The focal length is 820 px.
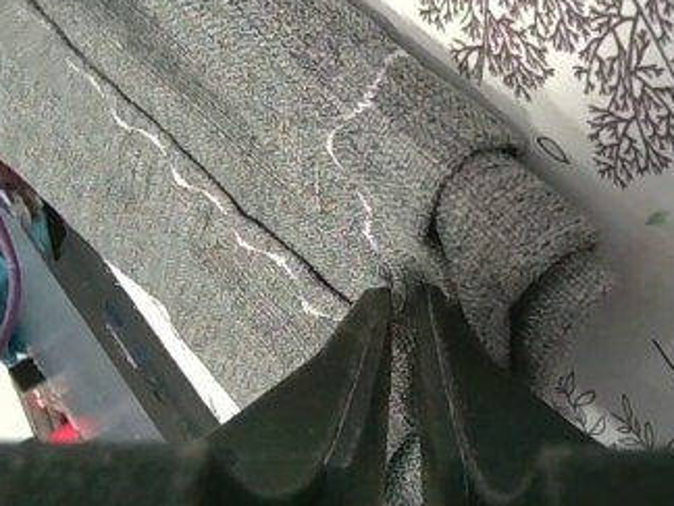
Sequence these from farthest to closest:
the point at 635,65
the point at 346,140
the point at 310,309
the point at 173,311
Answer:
the point at 173,311 > the point at 310,309 > the point at 346,140 > the point at 635,65

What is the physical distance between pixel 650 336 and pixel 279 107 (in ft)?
0.254

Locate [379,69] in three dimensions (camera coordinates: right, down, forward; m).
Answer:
(0.007, -0.029, 0.129)

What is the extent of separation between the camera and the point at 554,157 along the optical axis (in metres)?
0.114

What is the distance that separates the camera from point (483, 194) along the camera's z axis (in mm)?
118

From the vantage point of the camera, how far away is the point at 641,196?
4.12 inches

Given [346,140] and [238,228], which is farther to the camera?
[238,228]

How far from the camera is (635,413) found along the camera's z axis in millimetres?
128

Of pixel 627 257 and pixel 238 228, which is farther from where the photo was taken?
pixel 238 228

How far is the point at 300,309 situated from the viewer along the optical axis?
0.604 ft

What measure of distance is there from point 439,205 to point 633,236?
3.0 cm

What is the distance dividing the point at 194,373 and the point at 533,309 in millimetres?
240

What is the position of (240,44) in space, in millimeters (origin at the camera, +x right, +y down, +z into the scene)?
(-18, -39, 153)

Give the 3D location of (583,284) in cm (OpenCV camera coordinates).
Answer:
(3.5, 0.4, 11.4)

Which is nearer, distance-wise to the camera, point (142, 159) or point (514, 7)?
point (514, 7)

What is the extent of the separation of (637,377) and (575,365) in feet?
0.043

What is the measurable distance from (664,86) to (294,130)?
0.247 ft

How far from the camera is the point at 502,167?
0.117m

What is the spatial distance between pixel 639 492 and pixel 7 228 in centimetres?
57.4

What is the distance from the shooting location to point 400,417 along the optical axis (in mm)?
158

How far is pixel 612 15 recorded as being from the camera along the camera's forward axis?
94 millimetres

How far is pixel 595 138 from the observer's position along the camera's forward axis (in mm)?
106

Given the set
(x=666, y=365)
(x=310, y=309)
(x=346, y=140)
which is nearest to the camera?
(x=666, y=365)
